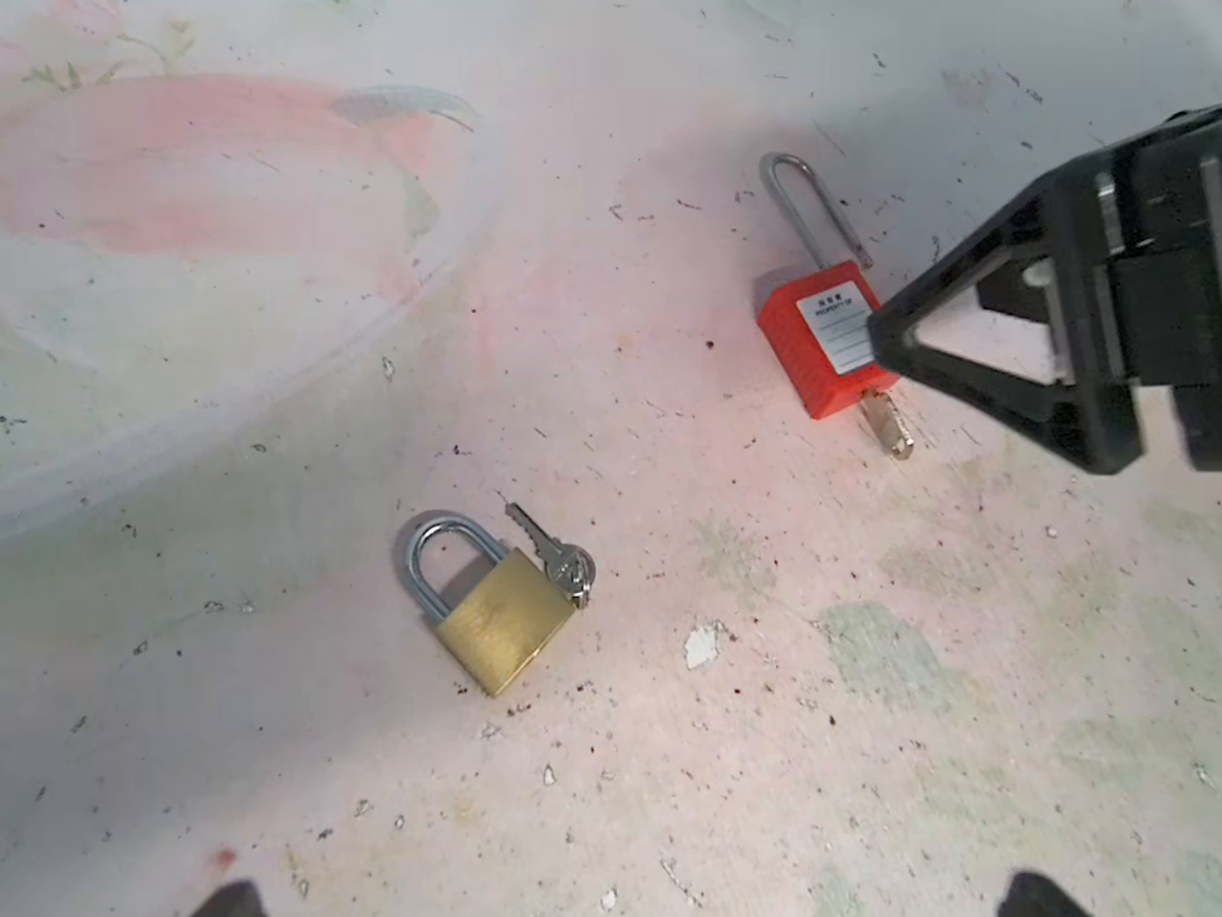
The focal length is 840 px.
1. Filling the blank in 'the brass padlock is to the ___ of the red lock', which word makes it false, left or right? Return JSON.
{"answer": "right"}
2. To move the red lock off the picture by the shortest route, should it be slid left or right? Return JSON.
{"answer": "right"}
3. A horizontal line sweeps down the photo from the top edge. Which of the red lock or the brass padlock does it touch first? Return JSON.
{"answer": "the red lock"}
